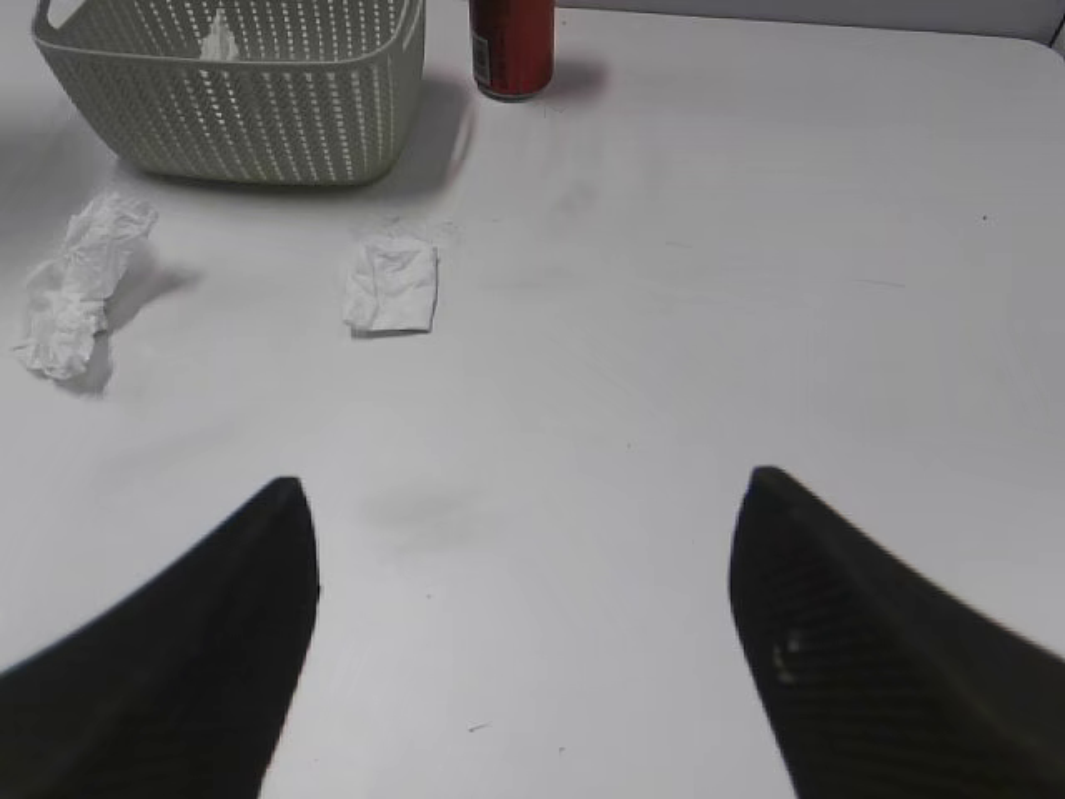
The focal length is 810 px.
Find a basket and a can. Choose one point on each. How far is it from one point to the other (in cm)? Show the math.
Basket: pixel (235, 117), depth ≈ 44.7 cm
Can: pixel (511, 47), depth ≈ 53.9 cm
Gap in the image plane ≈ 16.5 cm
Depth gap = 53.9 - 44.7 = 9.2 cm
Total distance = √(gap in the image plane² + depth gap²) = √(16.5² + 9.2²) = 18.9 cm
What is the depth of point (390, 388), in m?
0.401
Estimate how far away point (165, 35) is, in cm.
55.3
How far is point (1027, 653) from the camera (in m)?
0.075
